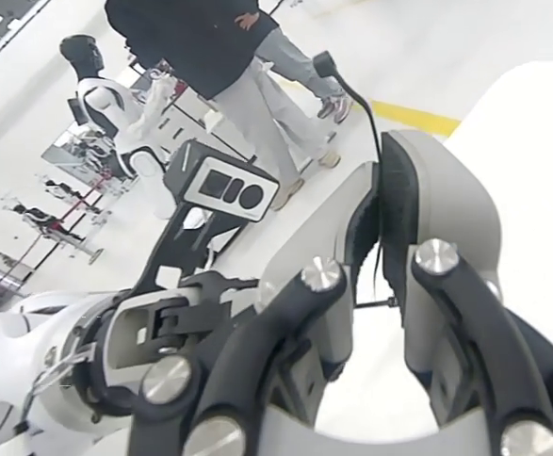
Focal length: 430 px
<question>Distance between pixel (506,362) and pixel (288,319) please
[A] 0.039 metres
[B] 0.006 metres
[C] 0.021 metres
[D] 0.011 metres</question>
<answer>[A]</answer>
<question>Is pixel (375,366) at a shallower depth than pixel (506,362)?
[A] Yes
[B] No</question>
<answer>[B]</answer>
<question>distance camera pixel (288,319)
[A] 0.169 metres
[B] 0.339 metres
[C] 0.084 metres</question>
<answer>[C]</answer>
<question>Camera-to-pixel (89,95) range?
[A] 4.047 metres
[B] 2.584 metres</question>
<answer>[B]</answer>
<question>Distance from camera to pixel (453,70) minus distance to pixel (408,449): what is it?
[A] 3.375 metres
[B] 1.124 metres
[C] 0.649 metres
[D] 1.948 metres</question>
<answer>[D]</answer>
